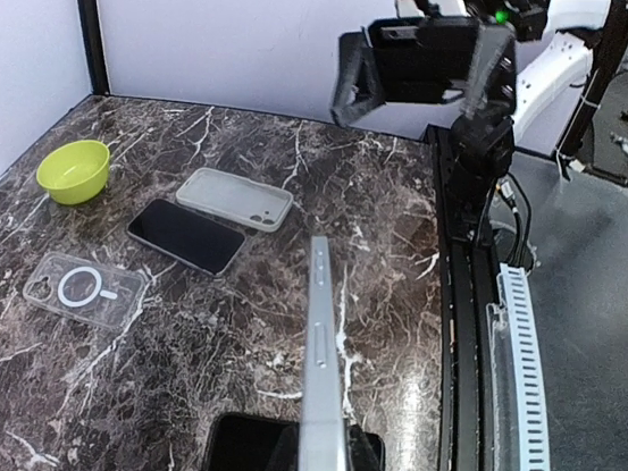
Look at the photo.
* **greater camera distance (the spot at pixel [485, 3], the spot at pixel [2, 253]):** the spot at pixel [2, 253]
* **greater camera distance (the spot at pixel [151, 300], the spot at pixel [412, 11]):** the spot at pixel [151, 300]
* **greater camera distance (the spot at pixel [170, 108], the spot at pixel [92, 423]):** the spot at pixel [170, 108]
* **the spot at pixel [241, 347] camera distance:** 37.4 cm
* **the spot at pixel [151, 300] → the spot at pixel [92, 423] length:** 15.1 cm
